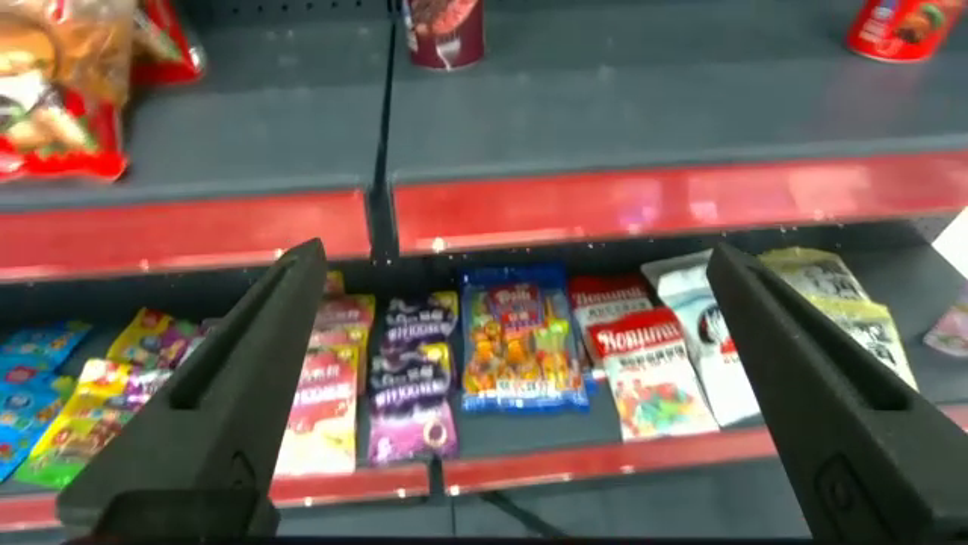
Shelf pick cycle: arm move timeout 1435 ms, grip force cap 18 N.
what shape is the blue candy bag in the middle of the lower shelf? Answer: roughly rectangular
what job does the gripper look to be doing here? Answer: picking or restocking packaged goods
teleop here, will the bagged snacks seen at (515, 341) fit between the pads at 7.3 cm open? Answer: no
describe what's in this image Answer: Two black gripper fingers reach toward a dark, red-edged store shelf lined with colorful candy and snack bags, with a few more packages on the shelf above.
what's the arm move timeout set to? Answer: 1435 ms
